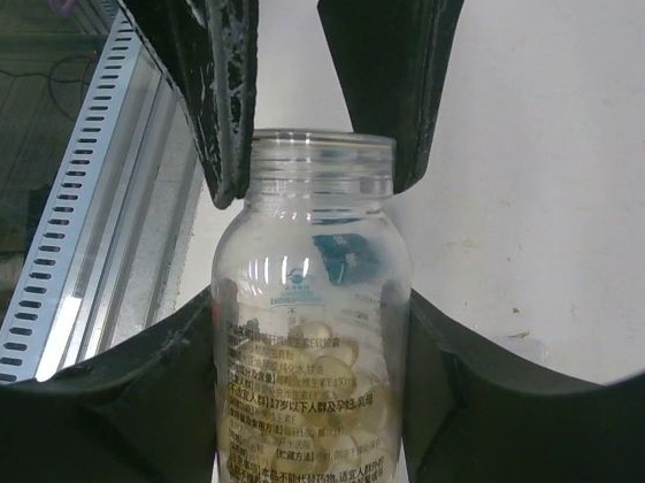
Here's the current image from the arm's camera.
**Question:** Does point (515,64) fall at a range of less than 210 millimeters from the camera? Format: JSON
**Answer:** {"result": false}

**Question:** Range to point (238,460) (mm)? Format: JSON
**Answer:** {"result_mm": 105}

**Question:** In this picture, how far from the camera is point (169,207) (mm)? Format: JSON
**Answer:** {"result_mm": 345}

